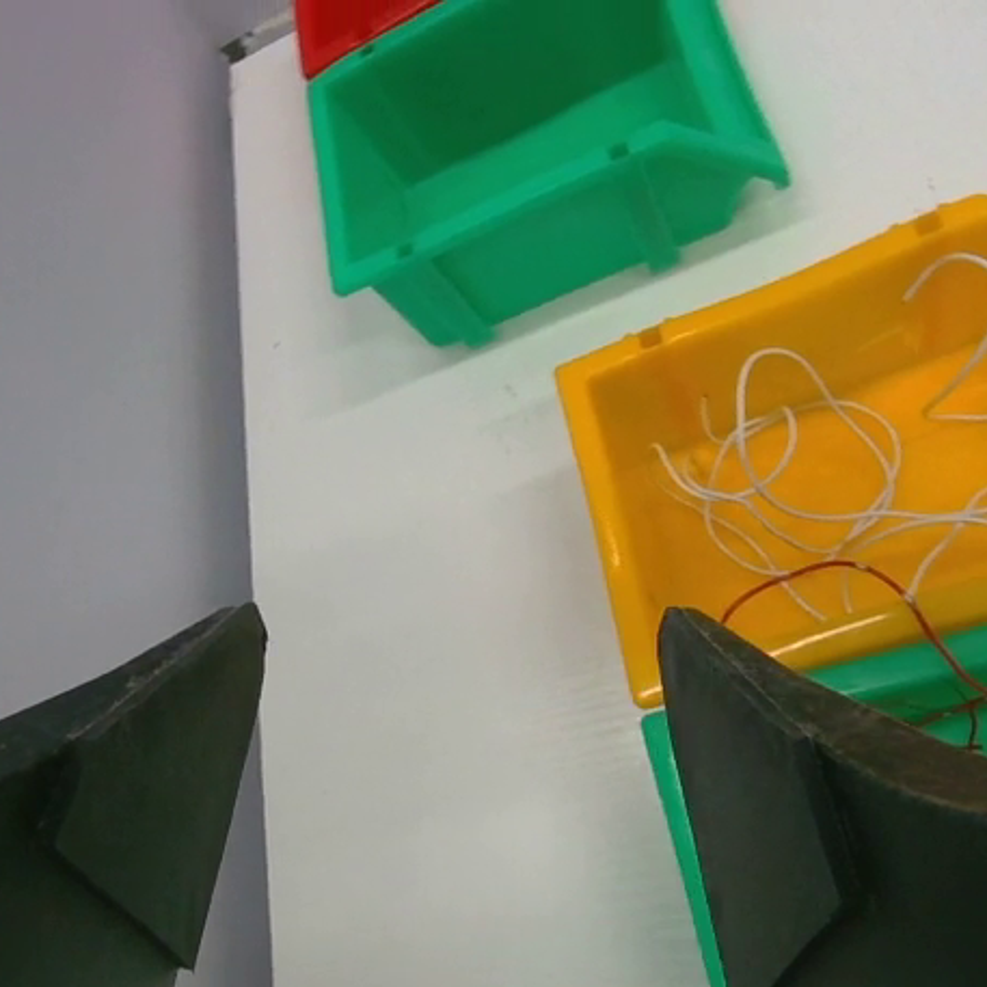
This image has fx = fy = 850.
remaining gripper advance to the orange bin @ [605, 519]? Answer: Roughly 0.088 metres ahead of the tips.
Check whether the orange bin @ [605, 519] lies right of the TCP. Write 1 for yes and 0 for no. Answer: 1
